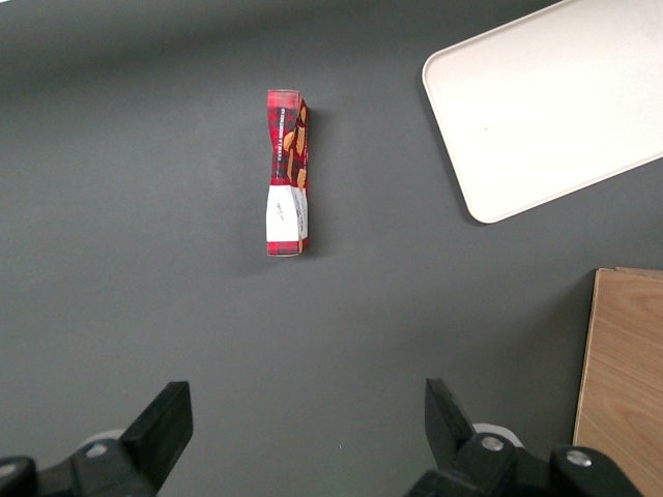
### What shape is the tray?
The tray looks rectangular with rounded corners.

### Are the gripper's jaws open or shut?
Open

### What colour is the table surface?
The table surface is dark grey.

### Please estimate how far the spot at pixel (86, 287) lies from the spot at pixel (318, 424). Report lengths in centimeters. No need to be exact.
43

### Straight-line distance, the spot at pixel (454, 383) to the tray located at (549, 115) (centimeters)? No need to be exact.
44

